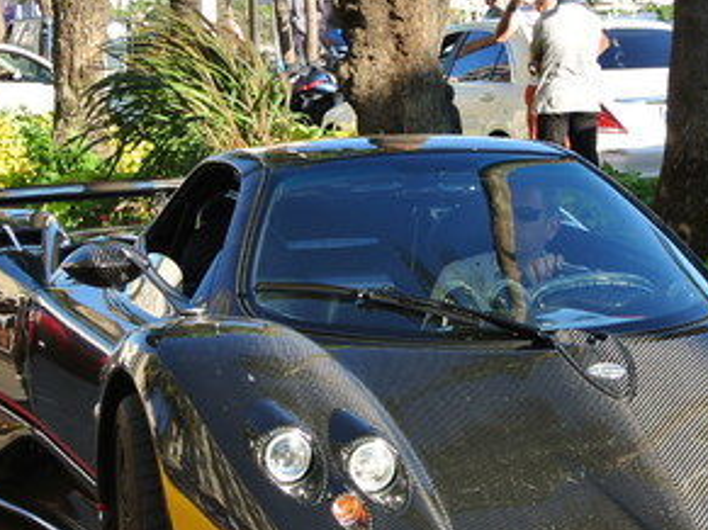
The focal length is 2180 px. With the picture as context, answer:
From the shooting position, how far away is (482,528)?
183 inches

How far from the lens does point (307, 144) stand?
6.46m

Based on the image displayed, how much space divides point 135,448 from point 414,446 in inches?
26.9

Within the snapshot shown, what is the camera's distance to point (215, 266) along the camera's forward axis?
5985mm

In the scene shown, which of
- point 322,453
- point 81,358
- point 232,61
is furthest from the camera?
point 232,61

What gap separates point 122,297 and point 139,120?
30.9 feet

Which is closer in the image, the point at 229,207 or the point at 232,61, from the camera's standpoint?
the point at 229,207

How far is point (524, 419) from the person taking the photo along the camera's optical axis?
504 centimetres

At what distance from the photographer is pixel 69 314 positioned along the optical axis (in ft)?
21.1

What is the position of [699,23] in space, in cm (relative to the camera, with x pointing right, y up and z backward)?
(182, 127, -1142)

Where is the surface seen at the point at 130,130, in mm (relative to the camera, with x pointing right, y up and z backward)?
(-1586, 957, -15581)

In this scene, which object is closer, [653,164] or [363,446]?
[363,446]

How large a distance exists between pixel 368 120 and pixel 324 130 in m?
3.40

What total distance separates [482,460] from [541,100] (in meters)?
9.61

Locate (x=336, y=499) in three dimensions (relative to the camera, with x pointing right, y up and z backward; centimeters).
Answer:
(-4, -51, -468)

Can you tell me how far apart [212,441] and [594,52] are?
32.2 feet

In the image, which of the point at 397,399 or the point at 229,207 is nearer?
the point at 397,399

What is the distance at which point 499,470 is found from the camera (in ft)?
15.9

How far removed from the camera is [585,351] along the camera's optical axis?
5.34 m

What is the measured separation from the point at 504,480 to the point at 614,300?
1186mm

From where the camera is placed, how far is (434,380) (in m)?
5.21

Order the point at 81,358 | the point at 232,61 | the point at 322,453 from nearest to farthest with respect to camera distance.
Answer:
the point at 322,453
the point at 81,358
the point at 232,61

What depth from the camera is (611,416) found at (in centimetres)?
506
